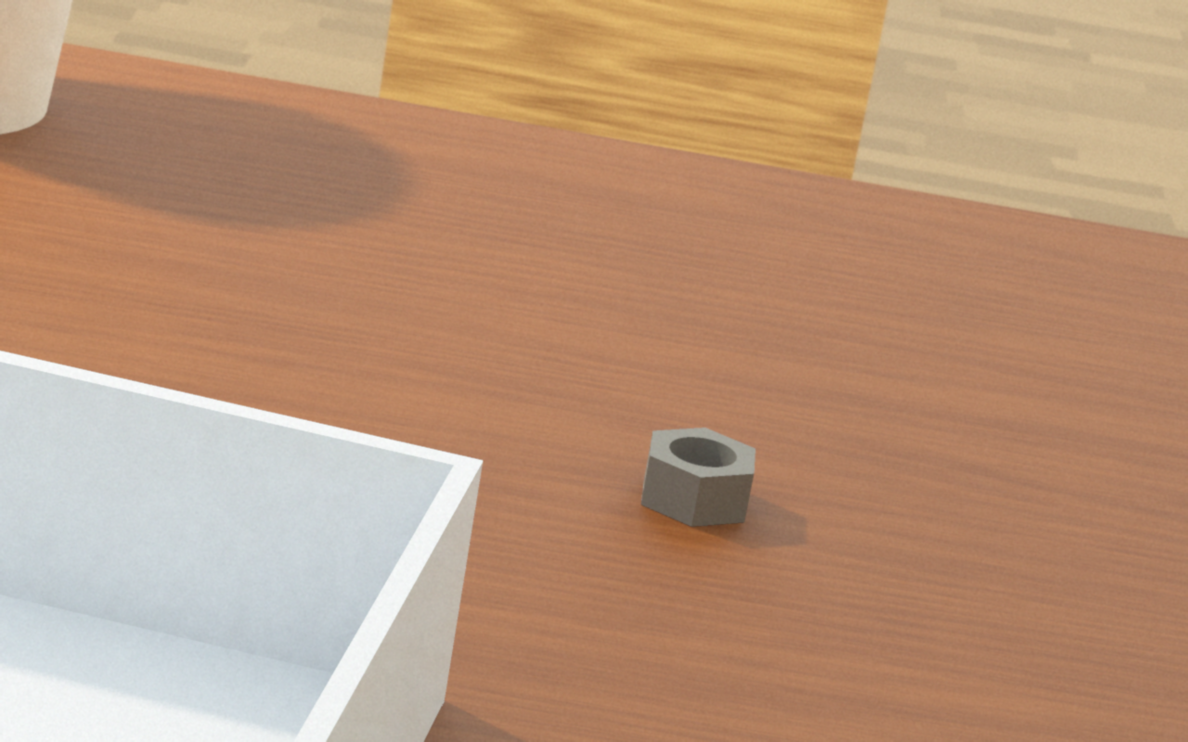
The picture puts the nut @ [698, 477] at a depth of 0.78 metres.
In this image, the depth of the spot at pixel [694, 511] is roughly 0.79 metres.
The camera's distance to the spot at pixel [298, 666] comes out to 0.69 metres.
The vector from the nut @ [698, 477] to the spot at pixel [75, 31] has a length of 2.80 metres.
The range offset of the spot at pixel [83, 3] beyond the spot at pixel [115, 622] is 2.89 metres.
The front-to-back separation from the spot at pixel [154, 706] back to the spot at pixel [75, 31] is 2.83 metres.
